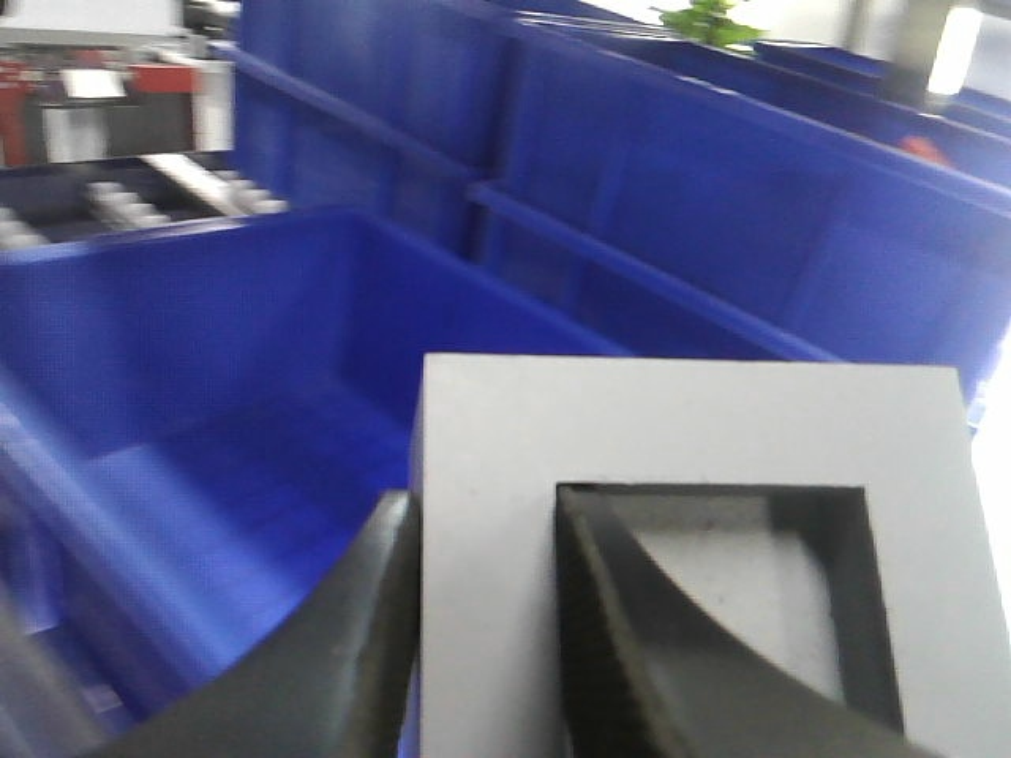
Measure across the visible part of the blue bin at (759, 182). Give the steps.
Physical span ≈ 16.2 cm
Opposite edges: (716, 310), (783, 113)
Apparent span = √((783 - 716)² + (310 - 113)²) = 208 px
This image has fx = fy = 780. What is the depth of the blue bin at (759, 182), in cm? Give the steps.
Depth = focal length · physical span / apparent span = 780 · 16.2 / 208 = 60.8 cm
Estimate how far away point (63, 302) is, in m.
0.53
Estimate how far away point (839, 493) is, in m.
0.13
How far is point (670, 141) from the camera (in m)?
0.65
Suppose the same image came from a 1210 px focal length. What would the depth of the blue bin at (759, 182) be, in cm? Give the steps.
Depth = focal length · physical span / apparent span = 1210 · 16.2 / 208 = 94.2 cm
